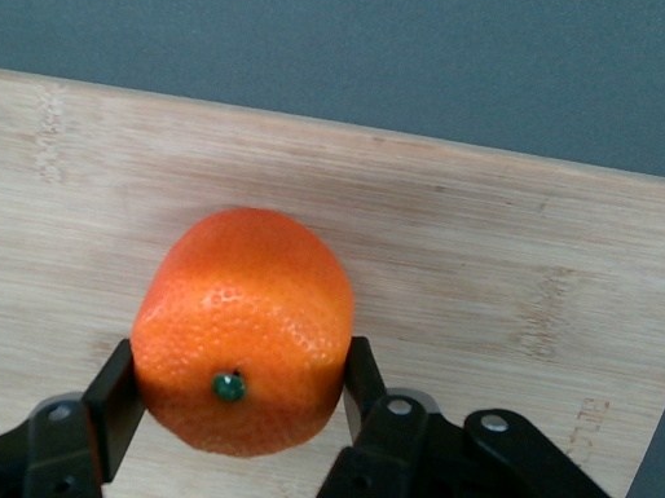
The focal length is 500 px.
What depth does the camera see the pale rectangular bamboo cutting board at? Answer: ~7.1 inches
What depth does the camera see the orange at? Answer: ~5.1 inches
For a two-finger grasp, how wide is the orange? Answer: ~2.3 inches
